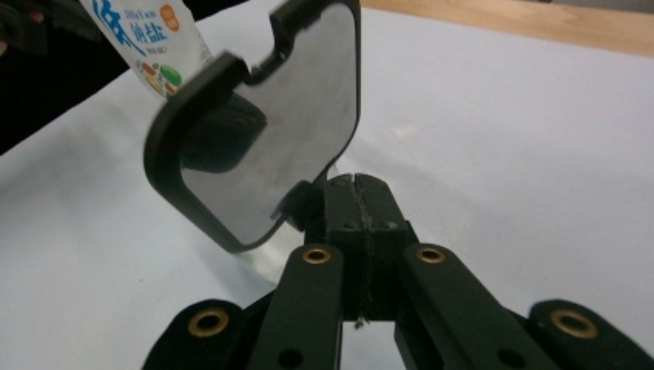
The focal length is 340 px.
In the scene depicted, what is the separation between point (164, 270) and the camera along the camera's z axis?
0.25 metres

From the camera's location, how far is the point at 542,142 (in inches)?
8.67

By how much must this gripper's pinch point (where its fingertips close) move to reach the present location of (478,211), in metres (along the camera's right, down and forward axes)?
(0.084, 0.010, 0.092)

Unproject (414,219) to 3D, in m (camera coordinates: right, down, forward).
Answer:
(0.056, 0.022, 0.214)

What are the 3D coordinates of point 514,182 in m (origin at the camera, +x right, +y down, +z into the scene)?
(0.118, -0.001, 0.209)

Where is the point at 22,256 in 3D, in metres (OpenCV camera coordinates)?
(-0.274, 0.065, 0.300)

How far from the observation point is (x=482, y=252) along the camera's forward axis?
189mm

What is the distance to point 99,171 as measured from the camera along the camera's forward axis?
0.34 m

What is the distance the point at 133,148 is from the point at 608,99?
41.6 centimetres

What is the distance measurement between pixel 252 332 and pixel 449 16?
40.3cm

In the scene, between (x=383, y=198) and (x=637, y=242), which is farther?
(x=637, y=242)

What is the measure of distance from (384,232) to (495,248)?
5.46 inches

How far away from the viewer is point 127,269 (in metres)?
0.26

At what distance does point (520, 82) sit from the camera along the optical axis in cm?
25.7

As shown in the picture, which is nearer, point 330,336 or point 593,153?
point 330,336

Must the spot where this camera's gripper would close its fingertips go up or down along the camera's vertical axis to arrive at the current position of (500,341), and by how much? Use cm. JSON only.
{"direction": "down", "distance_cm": 1.7}

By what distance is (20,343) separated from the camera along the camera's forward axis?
0.799 feet

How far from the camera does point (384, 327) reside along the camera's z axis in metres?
0.18

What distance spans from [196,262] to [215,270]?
1.9cm

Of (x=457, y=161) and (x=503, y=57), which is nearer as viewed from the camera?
(x=457, y=161)

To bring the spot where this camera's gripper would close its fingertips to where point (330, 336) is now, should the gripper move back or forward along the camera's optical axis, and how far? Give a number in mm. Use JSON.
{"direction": "back", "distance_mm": 61}

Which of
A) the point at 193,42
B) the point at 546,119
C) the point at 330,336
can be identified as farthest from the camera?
the point at 193,42

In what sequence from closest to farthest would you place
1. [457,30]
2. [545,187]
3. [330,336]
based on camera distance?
[330,336] < [545,187] < [457,30]

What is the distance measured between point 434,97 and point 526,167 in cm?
9.4

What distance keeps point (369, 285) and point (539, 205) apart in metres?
0.16

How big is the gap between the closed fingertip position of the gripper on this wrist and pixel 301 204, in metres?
0.05

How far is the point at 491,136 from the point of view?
9.23 inches
